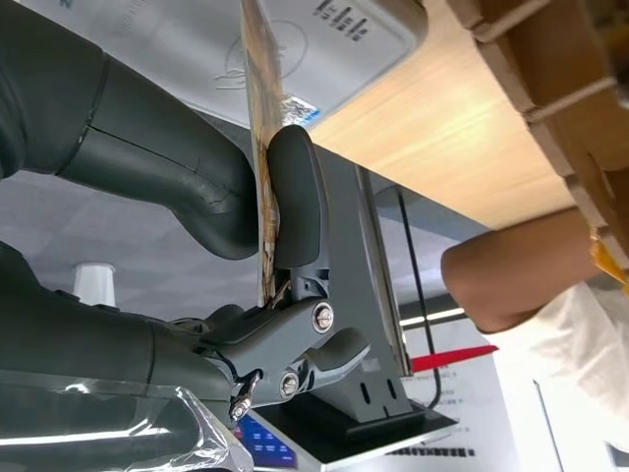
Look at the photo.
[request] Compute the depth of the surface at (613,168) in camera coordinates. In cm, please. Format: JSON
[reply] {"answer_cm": 17.5}
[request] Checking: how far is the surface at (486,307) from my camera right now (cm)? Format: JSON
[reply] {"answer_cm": 49.1}
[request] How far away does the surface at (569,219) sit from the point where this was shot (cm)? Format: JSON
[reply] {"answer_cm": 44.4}
